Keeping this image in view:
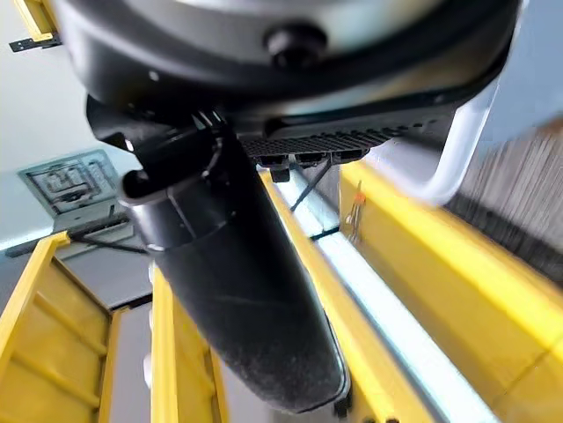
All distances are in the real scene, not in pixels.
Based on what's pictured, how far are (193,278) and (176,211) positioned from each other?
0.019m

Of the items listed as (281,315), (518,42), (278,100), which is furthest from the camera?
(518,42)

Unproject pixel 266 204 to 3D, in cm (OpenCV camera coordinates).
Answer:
(-0.3, -0.5, 7.3)

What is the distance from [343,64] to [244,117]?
0.024m

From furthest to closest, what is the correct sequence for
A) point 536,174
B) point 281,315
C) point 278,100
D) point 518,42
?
point 536,174 > point 518,42 > point 281,315 > point 278,100

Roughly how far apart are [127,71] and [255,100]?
0.025 meters

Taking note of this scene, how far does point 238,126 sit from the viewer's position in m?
0.064

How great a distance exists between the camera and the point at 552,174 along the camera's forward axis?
0.590 metres

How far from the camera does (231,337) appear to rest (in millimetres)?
76

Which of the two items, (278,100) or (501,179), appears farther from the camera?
(501,179)

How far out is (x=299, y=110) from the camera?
2.31 inches

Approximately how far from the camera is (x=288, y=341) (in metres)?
0.081

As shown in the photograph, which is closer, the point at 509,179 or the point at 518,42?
the point at 518,42

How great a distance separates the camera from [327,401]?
9.8 cm

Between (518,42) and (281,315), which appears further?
(518,42)

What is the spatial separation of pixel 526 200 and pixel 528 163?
9.8 centimetres

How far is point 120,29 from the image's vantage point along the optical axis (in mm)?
46

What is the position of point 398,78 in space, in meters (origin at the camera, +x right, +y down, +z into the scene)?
(0.025, -0.029, 0.054)

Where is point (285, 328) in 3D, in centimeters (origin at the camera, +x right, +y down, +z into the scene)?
(0.2, 3.2, 7.9)

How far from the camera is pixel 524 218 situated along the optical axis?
0.686 meters

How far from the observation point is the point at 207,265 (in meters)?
0.067
